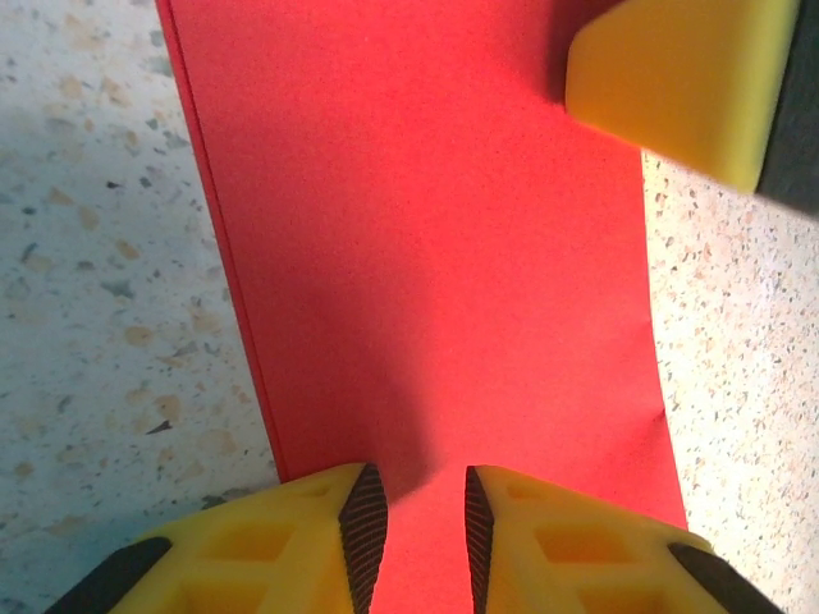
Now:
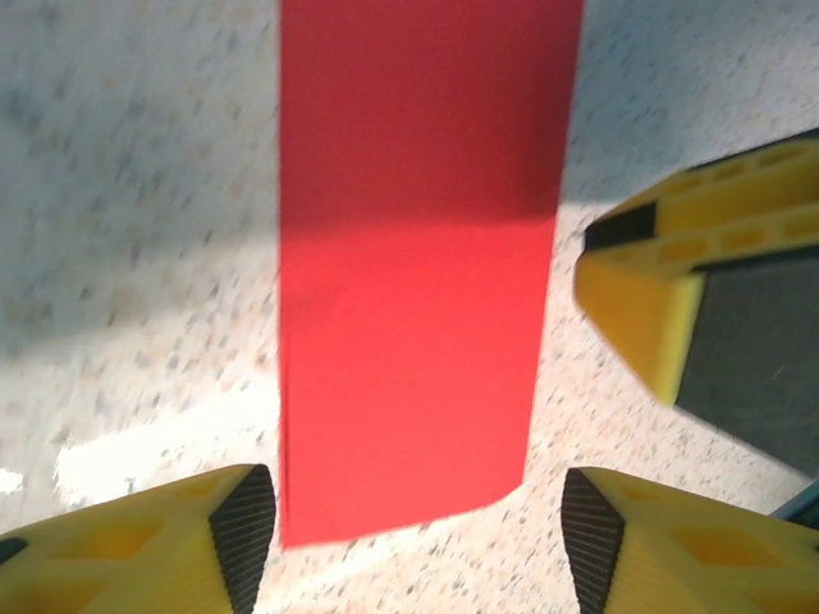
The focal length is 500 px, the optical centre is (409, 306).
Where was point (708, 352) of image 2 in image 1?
moved
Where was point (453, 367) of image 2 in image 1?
out of view
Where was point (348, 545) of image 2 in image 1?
out of view
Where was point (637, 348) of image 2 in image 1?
moved
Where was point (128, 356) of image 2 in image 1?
out of view
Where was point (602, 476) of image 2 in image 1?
on the gripper
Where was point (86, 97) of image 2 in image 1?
out of view
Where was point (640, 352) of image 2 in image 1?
moved
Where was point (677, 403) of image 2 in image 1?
moved
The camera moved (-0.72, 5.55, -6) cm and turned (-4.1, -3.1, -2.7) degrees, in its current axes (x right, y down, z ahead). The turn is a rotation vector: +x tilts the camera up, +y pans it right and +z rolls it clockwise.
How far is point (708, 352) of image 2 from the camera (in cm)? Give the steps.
Same point in image 1: it moved, so can't triangulate
Depth by eye ≈ 10.7 cm
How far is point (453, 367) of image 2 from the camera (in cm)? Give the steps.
Same point in image 1: out of view, so can't triangulate
Depth by eye ≈ 17.7 cm
